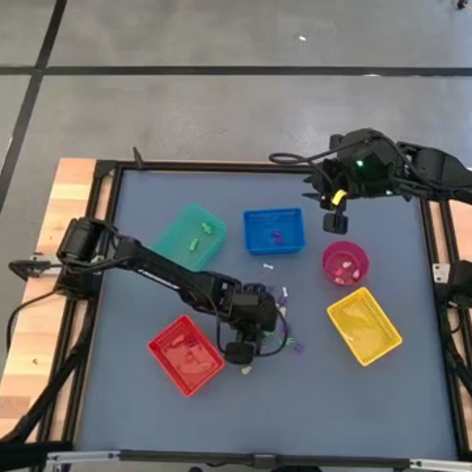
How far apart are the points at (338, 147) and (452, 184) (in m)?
0.21
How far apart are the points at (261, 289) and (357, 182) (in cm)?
37.0
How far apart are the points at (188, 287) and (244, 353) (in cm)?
22.1
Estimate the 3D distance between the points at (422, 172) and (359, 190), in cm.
11.6
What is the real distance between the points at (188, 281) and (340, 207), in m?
0.31
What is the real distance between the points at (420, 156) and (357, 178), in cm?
10.9
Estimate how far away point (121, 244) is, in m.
0.71
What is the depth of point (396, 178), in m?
0.64
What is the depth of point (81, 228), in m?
0.70
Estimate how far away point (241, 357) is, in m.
0.90
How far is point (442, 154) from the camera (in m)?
0.64
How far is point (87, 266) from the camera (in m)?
0.69
